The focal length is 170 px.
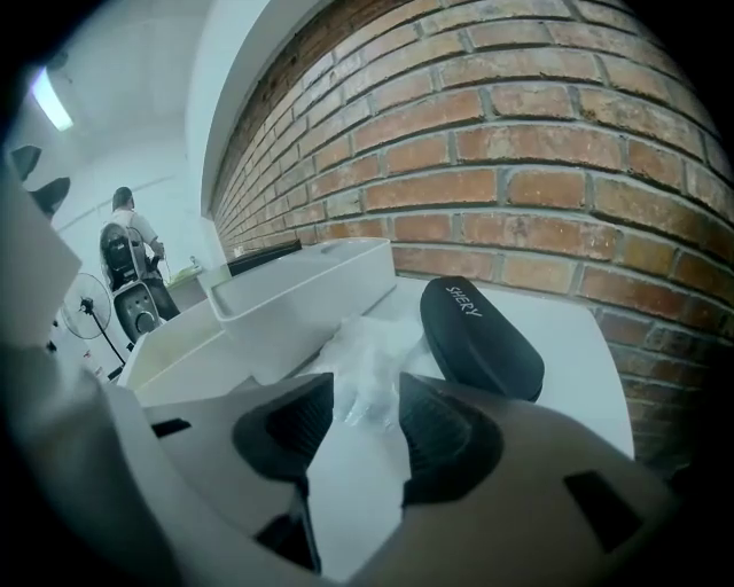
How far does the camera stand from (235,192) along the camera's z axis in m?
0.77

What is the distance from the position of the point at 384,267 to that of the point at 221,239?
2.32 meters

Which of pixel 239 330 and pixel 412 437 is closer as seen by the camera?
pixel 412 437

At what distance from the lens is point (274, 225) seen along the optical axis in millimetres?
595

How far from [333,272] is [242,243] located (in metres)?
1.22

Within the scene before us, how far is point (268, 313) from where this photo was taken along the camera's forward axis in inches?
5.21

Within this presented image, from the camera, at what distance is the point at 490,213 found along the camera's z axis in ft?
0.64

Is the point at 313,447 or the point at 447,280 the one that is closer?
the point at 313,447

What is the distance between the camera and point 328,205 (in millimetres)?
378

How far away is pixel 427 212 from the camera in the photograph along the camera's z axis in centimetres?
25.2

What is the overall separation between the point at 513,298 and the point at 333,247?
28.6 centimetres

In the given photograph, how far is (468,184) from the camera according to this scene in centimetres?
19.6

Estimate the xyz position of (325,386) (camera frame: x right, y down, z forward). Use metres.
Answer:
(-0.024, 0.053, 0.088)

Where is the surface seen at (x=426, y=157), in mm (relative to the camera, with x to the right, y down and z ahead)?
(87, -200, 212)

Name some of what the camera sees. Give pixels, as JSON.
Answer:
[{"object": "brick wall", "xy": [515, 149]}, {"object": "glasses case", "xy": [475, 337]}]

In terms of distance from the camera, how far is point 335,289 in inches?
7.38

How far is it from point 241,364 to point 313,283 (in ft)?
0.33

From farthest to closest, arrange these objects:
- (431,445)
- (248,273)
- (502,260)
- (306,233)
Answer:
(306,233)
(248,273)
(502,260)
(431,445)
